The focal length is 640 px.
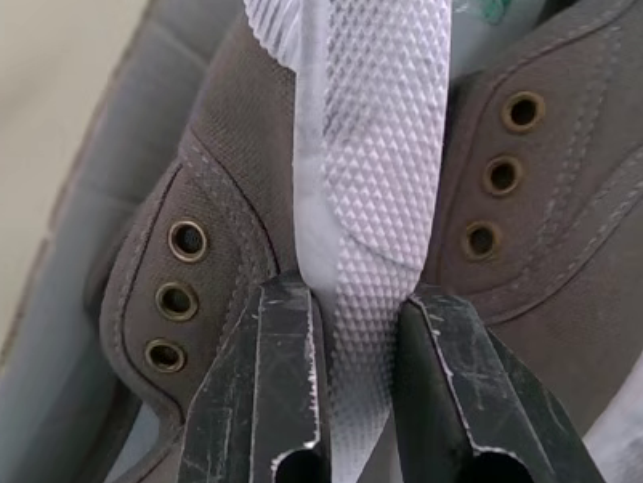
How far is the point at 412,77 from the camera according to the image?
0.087 m

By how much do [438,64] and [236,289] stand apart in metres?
0.051

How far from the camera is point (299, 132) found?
0.087 metres

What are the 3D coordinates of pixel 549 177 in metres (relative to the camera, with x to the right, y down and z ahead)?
(0.039, -0.011, 0.109)

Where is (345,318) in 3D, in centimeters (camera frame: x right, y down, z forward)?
(0.3, 1.1, 8.9)

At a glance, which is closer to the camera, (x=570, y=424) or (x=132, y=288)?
(x=570, y=424)

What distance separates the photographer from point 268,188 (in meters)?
0.106

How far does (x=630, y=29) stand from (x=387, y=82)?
53 mm

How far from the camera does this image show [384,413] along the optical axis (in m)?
0.094

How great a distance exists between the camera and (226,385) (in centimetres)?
7.0

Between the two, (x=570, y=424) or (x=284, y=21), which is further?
(x=284, y=21)

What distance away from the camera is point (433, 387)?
0.072 m

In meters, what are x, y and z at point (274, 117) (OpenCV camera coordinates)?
(-0.007, -0.019, 0.100)

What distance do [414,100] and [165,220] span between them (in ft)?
0.173

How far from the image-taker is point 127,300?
12.0cm

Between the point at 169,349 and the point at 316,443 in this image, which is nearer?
the point at 316,443

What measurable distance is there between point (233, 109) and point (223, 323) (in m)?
0.038

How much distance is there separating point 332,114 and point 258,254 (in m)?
0.034

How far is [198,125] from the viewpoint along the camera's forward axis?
116mm

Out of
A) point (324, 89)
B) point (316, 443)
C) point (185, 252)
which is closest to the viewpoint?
point (316, 443)

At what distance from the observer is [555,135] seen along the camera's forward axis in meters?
0.110

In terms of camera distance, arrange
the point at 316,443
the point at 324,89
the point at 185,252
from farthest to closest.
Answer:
the point at 185,252, the point at 324,89, the point at 316,443
